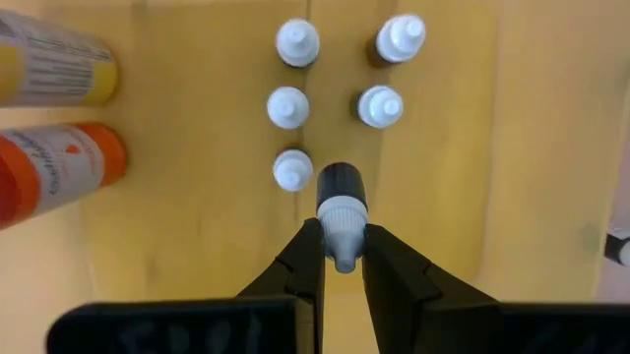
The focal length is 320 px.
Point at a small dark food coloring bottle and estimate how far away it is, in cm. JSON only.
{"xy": [343, 182], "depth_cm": 11.6}
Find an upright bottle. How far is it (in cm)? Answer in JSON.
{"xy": [293, 169], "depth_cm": 13.1}
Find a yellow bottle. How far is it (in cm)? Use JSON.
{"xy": [49, 72], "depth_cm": 11.5}
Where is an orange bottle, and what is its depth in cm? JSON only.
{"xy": [59, 172], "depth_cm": 12.1}
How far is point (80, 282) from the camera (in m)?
0.187
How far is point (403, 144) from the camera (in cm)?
17.7
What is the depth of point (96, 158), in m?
0.143
